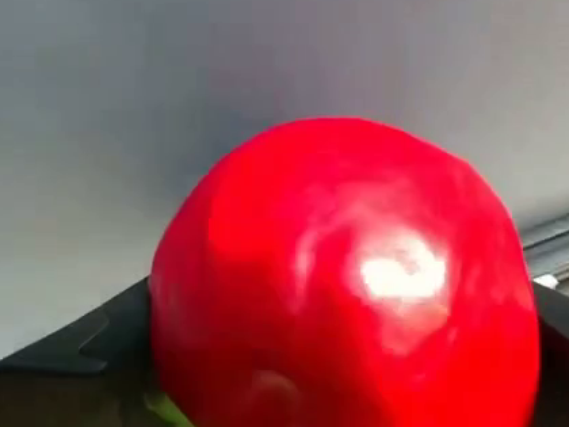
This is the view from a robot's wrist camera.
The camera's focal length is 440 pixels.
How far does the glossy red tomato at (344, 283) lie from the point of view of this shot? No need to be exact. 0.06 m
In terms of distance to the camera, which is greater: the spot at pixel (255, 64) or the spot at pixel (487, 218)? the spot at pixel (255, 64)
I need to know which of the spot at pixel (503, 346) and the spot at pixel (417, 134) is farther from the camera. the spot at pixel (417, 134)
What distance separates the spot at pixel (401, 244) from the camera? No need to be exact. 0.06 m
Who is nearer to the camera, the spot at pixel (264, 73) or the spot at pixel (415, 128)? the spot at pixel (264, 73)
